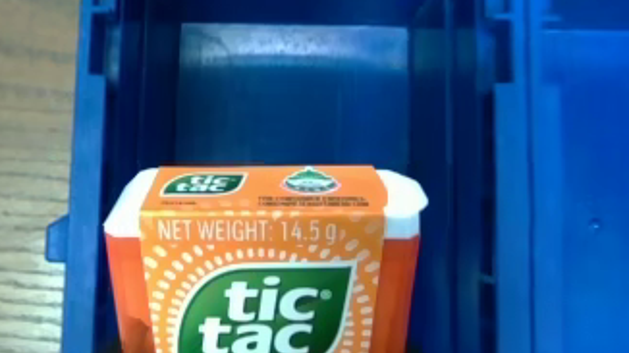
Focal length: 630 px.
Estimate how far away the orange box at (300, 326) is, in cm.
7.3
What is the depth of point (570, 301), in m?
0.20
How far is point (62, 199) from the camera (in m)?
0.22
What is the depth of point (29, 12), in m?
0.23
